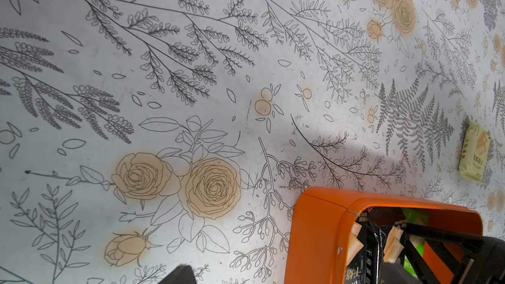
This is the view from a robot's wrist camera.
**Question:** Along the approach axis only, how far from the fingertips to the pale yellow packet @ 477,140 (cm)? Roughly is fine. Format: JSON
**Answer:** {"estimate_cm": 20}

**Question:** The orange plastic storage box @ 328,210: still ahead of the fingertips after they advance 2 cm in the direction they face? Format: JSON
**Answer:** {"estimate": true}

**Question:** Sideways move to line up with the orange plastic storage box @ 328,210, please. (Unit: cm) Roughly is fine. Format: JSON Positive means right.
**Answer:** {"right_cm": 3}

**Question:** Tell me the sideways distance I'd have to cover to line up with the pale yellow packet @ 477,140. (Unit: cm) Roughly is fine. Format: JSON Use signs: + is right.
**Answer:** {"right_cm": 27}

